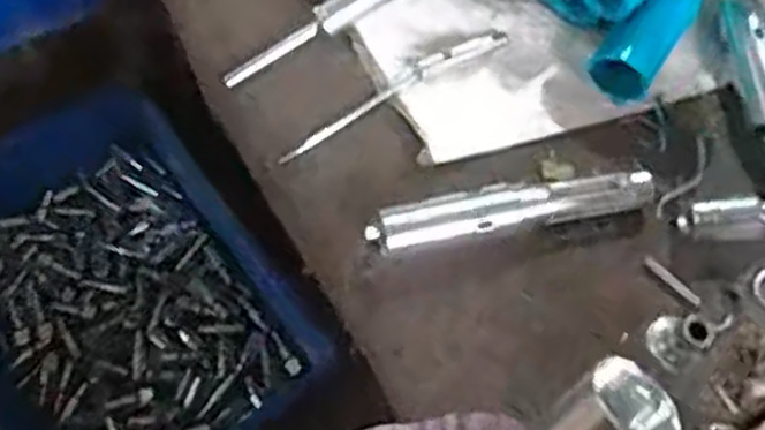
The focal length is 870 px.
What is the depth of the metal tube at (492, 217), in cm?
39.3
